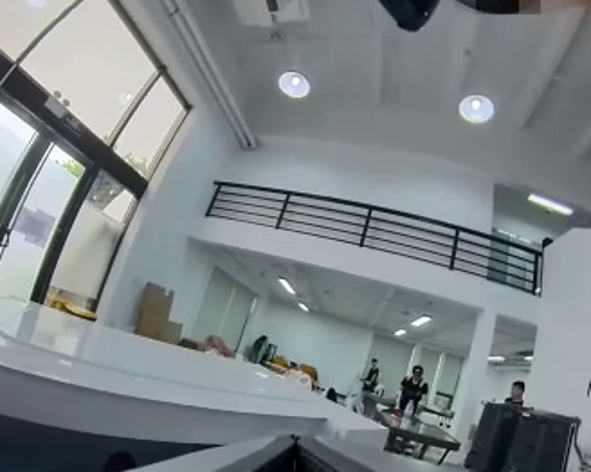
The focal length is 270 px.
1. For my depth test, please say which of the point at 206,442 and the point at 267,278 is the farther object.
The point at 267,278
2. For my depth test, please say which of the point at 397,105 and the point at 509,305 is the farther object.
The point at 397,105
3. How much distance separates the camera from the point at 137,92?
Roughly 3.78 m
